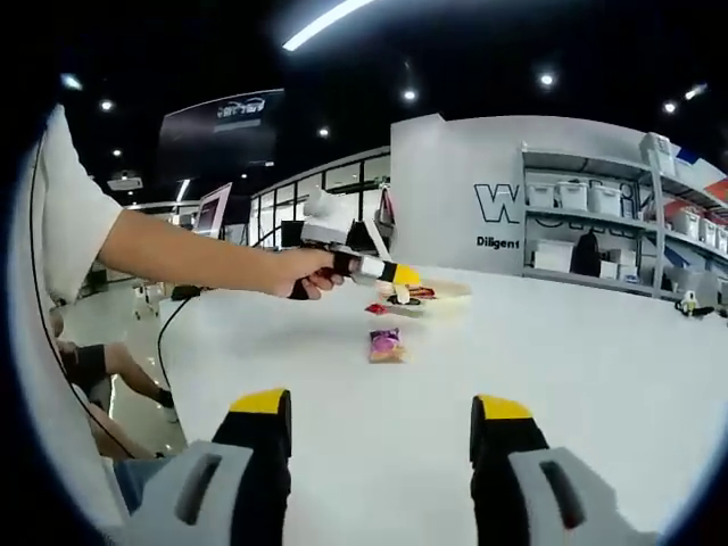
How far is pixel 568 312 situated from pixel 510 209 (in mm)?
2274

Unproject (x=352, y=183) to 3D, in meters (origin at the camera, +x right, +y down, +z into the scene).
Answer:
(-0.439, -1.825, 3.937)

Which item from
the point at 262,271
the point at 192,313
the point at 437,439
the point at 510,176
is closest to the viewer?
the point at 437,439

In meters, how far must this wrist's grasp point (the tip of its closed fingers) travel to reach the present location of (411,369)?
0.12

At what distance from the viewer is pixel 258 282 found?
27.9 centimetres

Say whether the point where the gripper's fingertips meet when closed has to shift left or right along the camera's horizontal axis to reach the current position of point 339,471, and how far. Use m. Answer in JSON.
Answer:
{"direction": "left", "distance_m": 0.034}

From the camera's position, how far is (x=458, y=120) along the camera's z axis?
7.550ft

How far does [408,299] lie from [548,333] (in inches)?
9.63

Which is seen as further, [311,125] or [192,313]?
[311,125]

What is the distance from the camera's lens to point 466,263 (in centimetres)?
264.5

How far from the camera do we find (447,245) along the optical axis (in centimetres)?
270.8

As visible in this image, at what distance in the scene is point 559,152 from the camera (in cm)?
136.1

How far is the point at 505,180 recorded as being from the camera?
7.203 ft

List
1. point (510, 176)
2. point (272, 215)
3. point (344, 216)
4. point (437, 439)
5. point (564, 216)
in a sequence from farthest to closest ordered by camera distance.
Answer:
1. point (272, 215)
2. point (510, 176)
3. point (564, 216)
4. point (344, 216)
5. point (437, 439)

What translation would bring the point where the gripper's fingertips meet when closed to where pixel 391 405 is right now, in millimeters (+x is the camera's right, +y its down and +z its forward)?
(1, 44, 57)

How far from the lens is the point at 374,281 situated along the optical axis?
32.3 cm

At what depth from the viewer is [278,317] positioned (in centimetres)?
40.1

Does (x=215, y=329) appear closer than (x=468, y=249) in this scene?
Yes

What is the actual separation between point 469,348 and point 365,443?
197 mm

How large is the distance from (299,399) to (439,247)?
2751 millimetres

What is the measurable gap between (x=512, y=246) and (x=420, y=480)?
269.7cm

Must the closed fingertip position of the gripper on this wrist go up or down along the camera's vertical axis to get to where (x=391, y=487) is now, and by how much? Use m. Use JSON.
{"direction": "down", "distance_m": 0.061}

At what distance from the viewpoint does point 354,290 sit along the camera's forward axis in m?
0.64

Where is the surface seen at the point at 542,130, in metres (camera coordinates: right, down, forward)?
(1.849, -1.760, 1.766)

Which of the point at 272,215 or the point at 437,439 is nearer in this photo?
the point at 437,439

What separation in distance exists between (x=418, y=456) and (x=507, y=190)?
9.122 feet

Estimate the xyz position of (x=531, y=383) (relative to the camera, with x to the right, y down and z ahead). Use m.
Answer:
(0.159, 0.099, 0.194)
